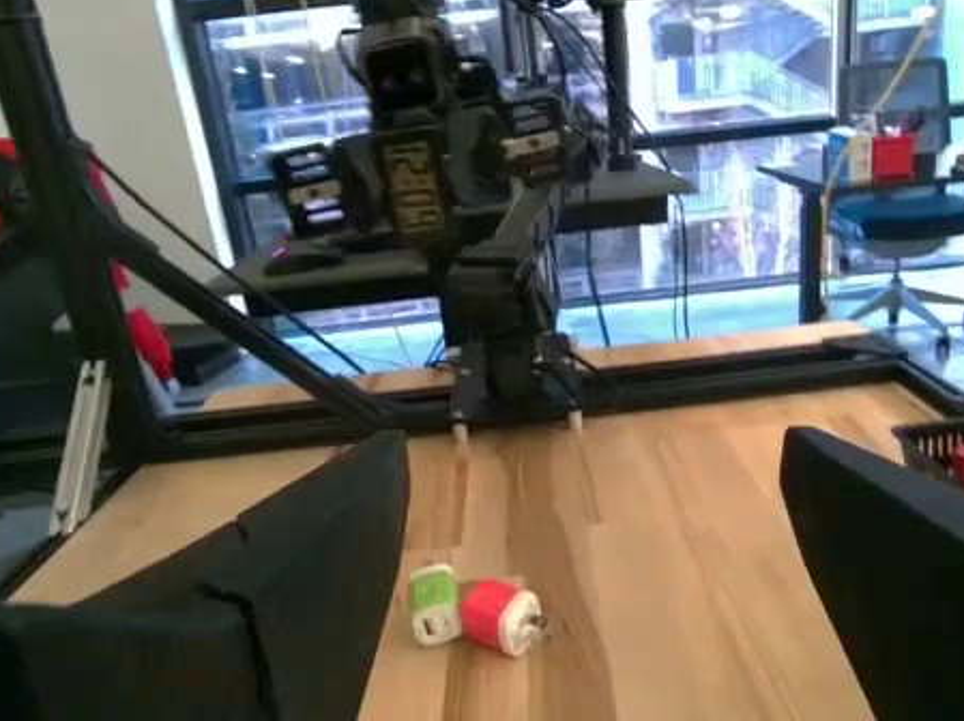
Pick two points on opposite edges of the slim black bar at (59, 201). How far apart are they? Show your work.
Actual size ≈ 4.8 cm
Edge pixels: (32, 211), (89, 192)
Apparent size = √((89 - 32)² + (211 - 192)²) = 60 px
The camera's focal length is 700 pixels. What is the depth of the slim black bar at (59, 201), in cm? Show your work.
Distance = focal length · actual size / apparent size = 700 · 4.8 / 60 = 56.0 cm
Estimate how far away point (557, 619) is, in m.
0.405
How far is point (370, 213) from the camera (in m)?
0.420
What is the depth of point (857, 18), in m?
3.401
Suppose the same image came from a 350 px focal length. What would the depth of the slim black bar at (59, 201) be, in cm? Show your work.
Distance = focal length · actual size / apparent size = 350 · 4.8 / 60 = 28.0 cm
